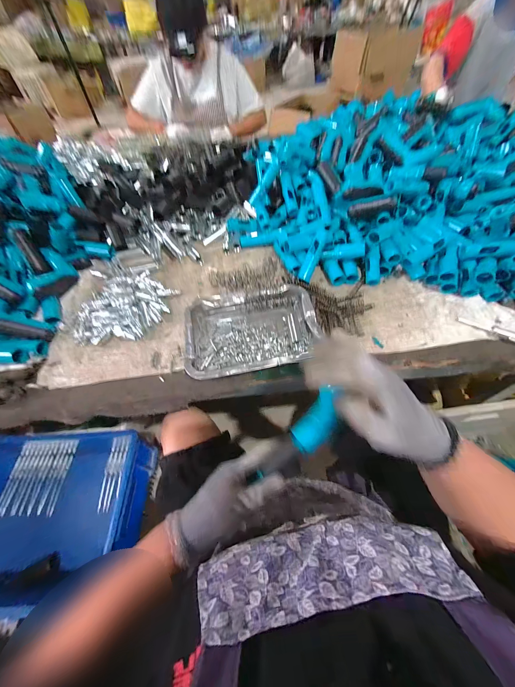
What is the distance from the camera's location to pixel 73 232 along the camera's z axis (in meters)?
0.614

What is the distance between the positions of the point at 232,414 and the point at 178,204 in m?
0.667

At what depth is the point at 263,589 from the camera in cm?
21.9

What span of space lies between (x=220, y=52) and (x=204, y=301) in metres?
1.237

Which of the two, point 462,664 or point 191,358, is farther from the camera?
point 191,358

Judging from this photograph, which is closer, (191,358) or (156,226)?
(191,358)

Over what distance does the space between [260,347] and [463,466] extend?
33.1cm

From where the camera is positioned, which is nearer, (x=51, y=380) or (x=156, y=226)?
(x=51, y=380)

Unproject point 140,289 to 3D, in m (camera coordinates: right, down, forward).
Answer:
(-0.260, -0.121, 0.558)

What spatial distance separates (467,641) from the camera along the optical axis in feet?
0.533

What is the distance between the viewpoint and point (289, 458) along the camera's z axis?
1.156ft

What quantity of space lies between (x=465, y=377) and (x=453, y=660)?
0.793 meters

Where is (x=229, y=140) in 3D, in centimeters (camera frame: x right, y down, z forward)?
(-11.5, -82.1, 101.6)

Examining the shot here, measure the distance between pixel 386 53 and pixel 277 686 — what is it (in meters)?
2.876

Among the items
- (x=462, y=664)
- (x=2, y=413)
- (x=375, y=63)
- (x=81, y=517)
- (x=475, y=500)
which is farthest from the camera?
(x=375, y=63)

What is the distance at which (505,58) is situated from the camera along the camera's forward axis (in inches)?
44.74

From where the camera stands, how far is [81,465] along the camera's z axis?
0.650 metres

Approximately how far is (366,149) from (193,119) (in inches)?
37.35

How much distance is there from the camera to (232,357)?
0.459m

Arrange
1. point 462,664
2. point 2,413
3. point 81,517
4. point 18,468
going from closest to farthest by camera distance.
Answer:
point 462,664
point 2,413
point 81,517
point 18,468

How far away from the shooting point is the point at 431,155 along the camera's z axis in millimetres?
586

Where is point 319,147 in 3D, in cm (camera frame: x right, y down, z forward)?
(16.8, -52.9, 67.7)

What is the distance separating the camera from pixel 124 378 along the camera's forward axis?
456 millimetres
